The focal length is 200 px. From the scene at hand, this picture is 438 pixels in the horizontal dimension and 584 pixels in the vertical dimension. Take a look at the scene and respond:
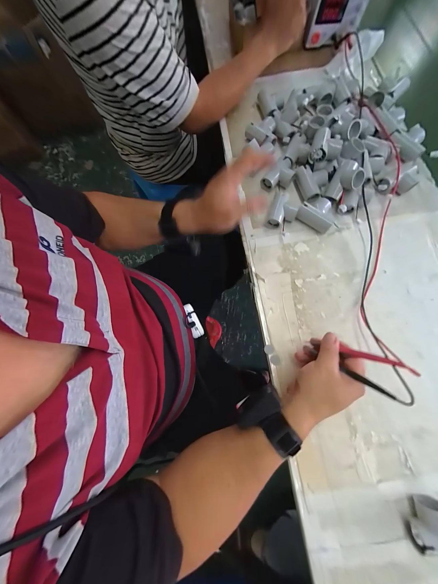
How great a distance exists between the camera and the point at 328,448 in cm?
32.8

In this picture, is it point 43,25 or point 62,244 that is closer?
point 62,244

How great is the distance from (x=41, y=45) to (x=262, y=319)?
1.928 metres

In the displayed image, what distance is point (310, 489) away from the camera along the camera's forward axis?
314mm

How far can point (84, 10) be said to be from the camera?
0.961 feet

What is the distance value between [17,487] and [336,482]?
0.404m

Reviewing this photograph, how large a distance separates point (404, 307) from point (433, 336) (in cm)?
6.3

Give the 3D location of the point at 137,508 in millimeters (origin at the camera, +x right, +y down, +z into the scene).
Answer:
(-87, 229, 214)

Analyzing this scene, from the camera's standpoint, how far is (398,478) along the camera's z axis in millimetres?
316

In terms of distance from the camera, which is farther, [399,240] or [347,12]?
[347,12]

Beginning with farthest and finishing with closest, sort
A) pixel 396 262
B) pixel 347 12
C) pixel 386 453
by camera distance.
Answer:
pixel 347 12
pixel 396 262
pixel 386 453

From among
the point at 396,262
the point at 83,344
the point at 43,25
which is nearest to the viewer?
the point at 83,344

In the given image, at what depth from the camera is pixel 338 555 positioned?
29.6cm

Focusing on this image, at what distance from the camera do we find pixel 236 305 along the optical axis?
45.30 inches

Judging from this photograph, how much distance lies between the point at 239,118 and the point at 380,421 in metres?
0.722

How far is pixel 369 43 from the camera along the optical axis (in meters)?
0.500

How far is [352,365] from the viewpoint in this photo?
296 millimetres

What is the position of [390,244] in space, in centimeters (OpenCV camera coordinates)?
(35.7, -10.0, 41.6)

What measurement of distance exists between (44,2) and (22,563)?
70.9 centimetres

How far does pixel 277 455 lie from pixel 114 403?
0.718 feet

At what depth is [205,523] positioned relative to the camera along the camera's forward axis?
240 millimetres

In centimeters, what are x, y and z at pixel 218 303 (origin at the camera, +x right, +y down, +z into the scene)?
(-0.3, 5.9, 114.0)

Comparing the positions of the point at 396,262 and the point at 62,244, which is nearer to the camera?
the point at 62,244
